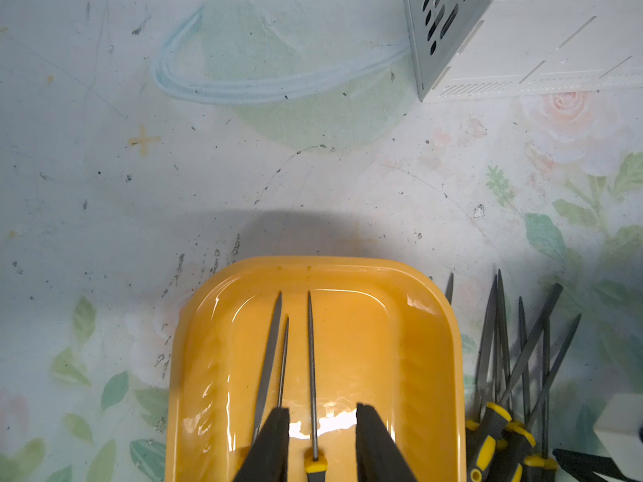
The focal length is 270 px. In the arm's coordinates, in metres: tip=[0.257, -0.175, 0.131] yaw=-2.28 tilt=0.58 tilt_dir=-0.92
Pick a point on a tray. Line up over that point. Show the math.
Tray: pixel (386, 326)
Spot straight below the gripper: (300, 340)
Error right in the image ≈ 0.069 m
Error up in the image ≈ 0.008 m
Image right, in the arm's axes = (cos(yaw), sin(yaw)) = (cos(-2.28), sin(-2.28)) = (-0.651, -0.759)
Image up, in the arm's axes = (-sin(yaw), cos(yaw)) = (0.759, -0.651)
Move = error right * image right + error up * image up = 0.069 * (-0.651, -0.759) + 0.008 * (0.759, -0.651) = (-0.039, -0.058) m
New position = tip + move = (0.257, -0.175) + (-0.039, -0.058) = (0.218, -0.233) m
Distance to move = sqrt((-0.039)^2 + (-0.058)^2) = 0.070 m
Lined up before moving (within 0.02 m)? 0.070 >= 0.02, so no
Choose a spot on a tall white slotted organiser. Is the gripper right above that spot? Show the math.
Tall white slotted organiser: pixel (516, 46)
Spot straight below the gripper: (300, 340)
Error right in the image ≈ 0.148 m
Error up in the image ≈ 0.199 m
Image right, in the arm's axes = (cos(yaw), sin(yaw)) = (cos(-2.28), sin(-2.28)) = (-0.651, -0.759)
Image up, in the arm's axes = (-sin(yaw), cos(yaw)) = (0.759, -0.651)
Move = error right * image right + error up * image up = 0.148 * (-0.651, -0.759) + 0.199 * (0.759, -0.651) = (0.055, -0.242) m
New position = tip + move = (0.257, -0.175) + (0.055, -0.242) = (0.312, -0.417) m
Distance to move = sqrt(0.055^2 + (-0.242)^2) = 0.248 m
Lined up (within 0.02 m)? 0.248 >= 0.02, so no
